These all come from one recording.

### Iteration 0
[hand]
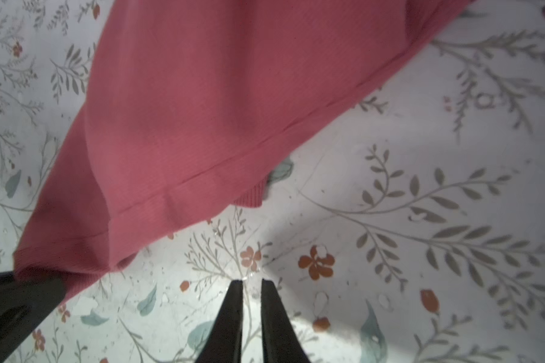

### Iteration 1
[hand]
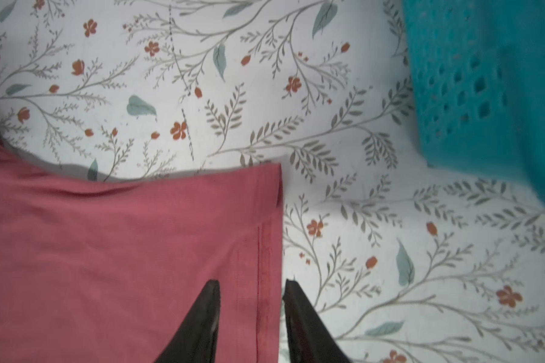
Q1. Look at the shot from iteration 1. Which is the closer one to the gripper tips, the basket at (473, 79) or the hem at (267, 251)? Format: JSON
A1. {"estimate": "hem"}

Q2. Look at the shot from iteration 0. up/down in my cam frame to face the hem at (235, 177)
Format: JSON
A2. {"estimate": "up"}

